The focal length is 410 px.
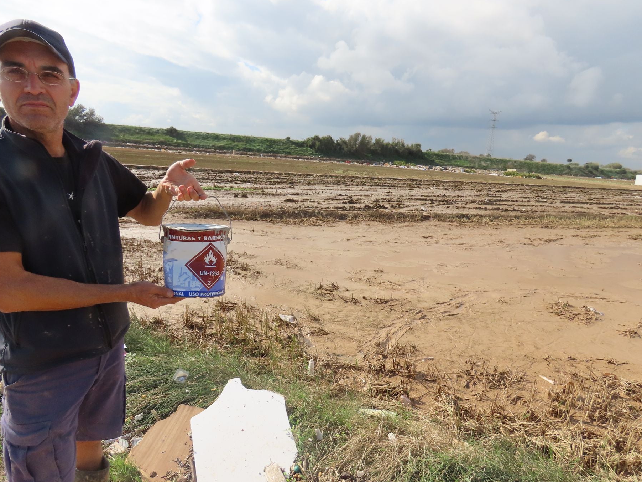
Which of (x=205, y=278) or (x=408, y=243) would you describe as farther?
(x=408, y=243)

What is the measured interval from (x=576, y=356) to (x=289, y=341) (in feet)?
11.3

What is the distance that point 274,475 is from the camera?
7.57 feet

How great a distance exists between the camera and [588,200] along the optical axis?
75.3 ft

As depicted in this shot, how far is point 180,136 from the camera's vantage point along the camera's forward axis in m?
66.0

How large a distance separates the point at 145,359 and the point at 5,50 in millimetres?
2627

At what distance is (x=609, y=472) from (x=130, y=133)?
67.8 metres

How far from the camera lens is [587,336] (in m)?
5.43

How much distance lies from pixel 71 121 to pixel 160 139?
1143cm

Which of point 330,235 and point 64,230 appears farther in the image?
point 330,235

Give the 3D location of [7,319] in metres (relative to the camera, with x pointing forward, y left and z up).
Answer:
(1.58, 1.20, -0.30)

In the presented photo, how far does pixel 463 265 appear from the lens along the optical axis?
8503mm

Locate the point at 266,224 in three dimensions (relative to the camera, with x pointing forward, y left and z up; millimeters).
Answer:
(11161, 1477, 451)

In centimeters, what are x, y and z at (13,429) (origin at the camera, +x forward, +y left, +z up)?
(165, 123, -76)

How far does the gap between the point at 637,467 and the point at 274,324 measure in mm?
3715

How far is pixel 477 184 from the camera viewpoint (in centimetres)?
3062

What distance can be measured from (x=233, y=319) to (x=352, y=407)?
8.16ft

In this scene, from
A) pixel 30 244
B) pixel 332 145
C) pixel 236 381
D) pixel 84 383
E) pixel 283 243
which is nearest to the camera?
pixel 30 244

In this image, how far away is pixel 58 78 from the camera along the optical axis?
1.65 meters

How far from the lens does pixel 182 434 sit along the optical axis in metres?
2.64

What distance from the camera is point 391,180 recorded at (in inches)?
1090

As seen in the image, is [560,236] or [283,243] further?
[560,236]

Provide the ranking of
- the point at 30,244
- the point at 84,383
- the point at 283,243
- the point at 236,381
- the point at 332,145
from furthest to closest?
1. the point at 332,145
2. the point at 283,243
3. the point at 236,381
4. the point at 84,383
5. the point at 30,244
